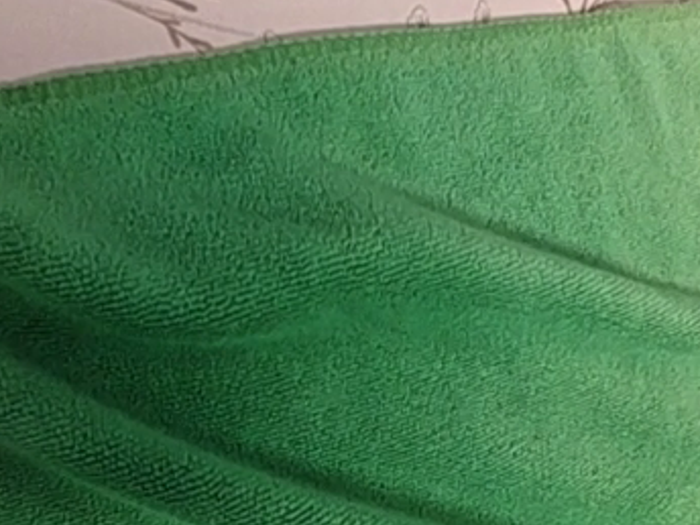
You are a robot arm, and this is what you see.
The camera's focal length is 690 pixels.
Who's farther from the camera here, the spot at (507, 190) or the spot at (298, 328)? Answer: The spot at (507, 190).
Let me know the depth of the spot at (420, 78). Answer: 16.2 centimetres.
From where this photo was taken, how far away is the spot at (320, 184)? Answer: 15.0 centimetres.
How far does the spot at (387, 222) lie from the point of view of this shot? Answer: 15.4 centimetres.
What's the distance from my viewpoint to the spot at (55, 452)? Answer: 12.6 centimetres.
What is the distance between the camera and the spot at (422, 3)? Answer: 16.4 centimetres.
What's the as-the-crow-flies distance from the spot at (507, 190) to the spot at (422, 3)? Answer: 5.1 centimetres.
